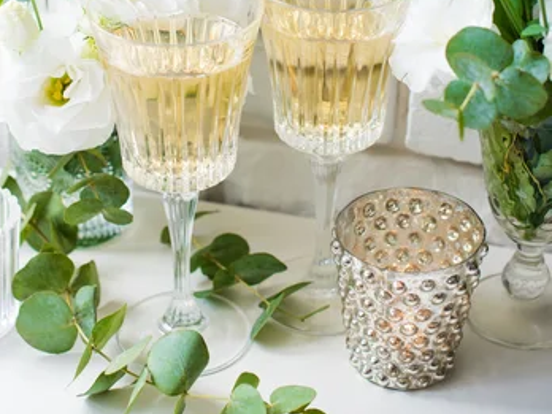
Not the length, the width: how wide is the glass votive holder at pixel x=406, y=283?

6.2 centimeters

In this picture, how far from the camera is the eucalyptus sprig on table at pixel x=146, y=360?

90.4 centimeters

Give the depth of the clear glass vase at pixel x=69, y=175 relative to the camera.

98.1 centimeters

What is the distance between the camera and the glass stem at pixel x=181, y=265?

92.9 centimeters

